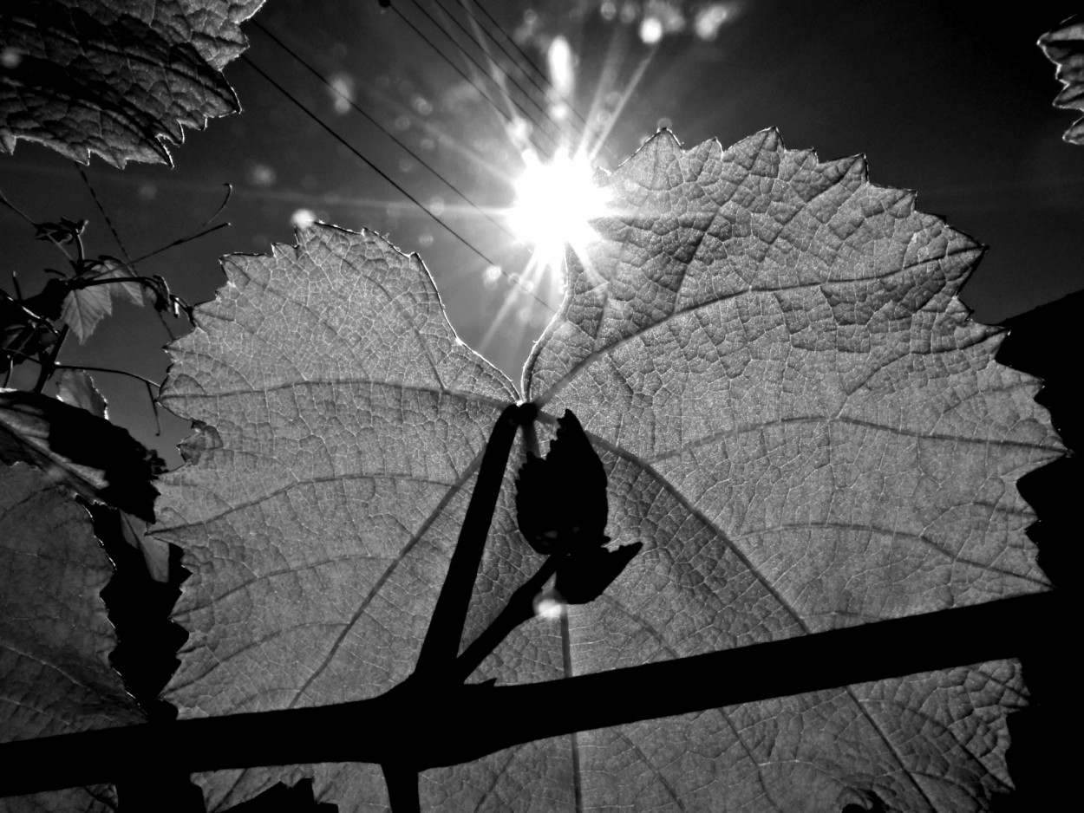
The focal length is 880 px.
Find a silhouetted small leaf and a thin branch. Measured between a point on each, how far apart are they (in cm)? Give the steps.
Silhouetted small leaf: pixel (563, 493), depth ~ 14.2 cm
Thin branch: pixel (468, 549), depth ~ 15.3 cm
Difference across the image ~ 1.9 cm
Depth difference = 15.3 - 14.2 = 1.1 cm
Distance = sqrt(difference across the image**2 + depth difference**2) = sqrt(1.9**2 + 1.1**2) = 2.2 cm
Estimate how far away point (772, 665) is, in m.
0.10
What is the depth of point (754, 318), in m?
0.19
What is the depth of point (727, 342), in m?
0.20
